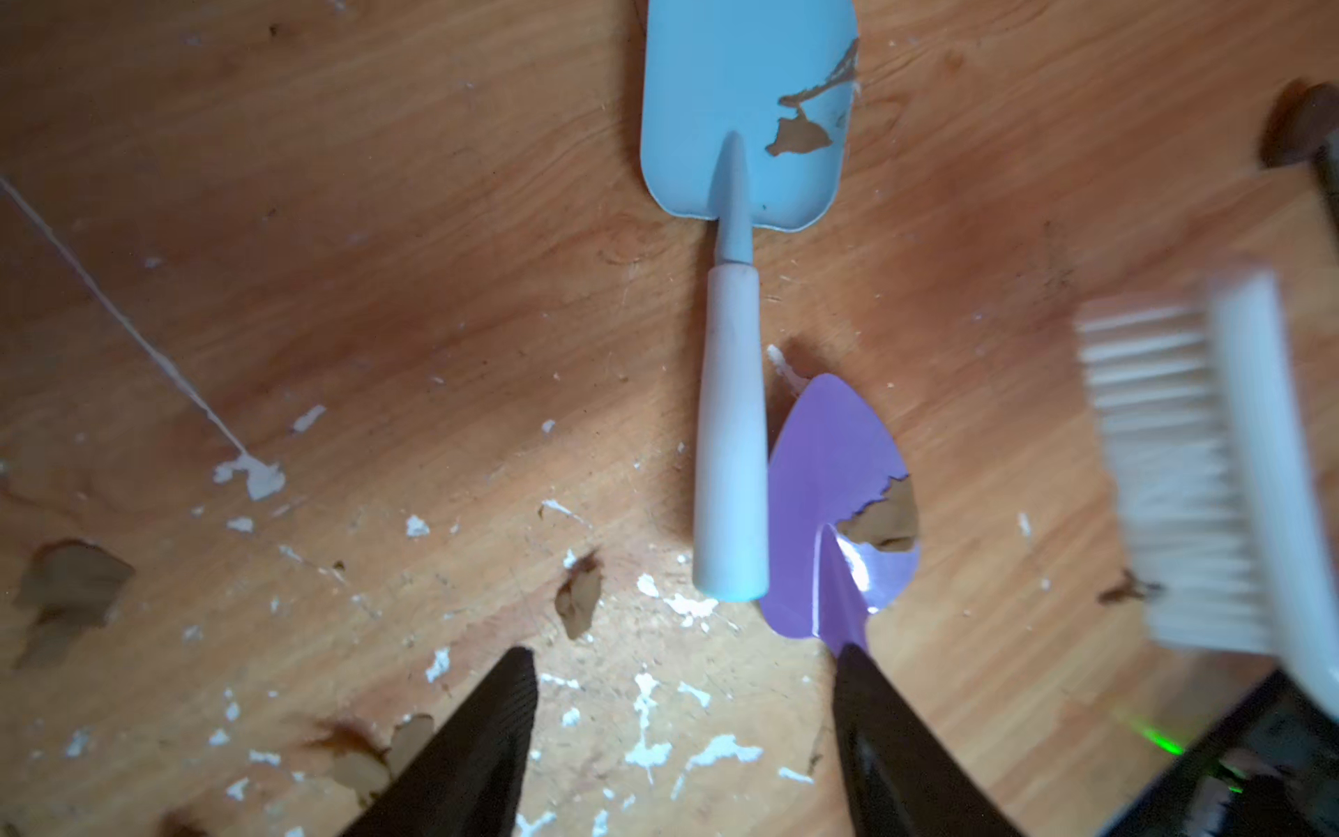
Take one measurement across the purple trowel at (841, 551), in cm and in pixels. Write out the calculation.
True size ~ 10.2 cm
Edge pixels: (835, 653), (851, 389)
Apparent size = sqrt((851 - 835)**2 + (653 - 389)**2) = 264 px
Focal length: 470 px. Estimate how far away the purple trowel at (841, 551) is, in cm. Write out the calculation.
Depth = focal length * true size / apparent size = 470 * 10.2 / 264 = 18.2 cm
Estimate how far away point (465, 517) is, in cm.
15.3
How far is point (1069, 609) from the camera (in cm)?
23.2
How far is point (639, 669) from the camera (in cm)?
17.4
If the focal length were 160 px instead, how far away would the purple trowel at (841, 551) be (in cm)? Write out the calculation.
Depth = focal length * true size / apparent size = 160 * 10.2 / 264 = 6.2 cm
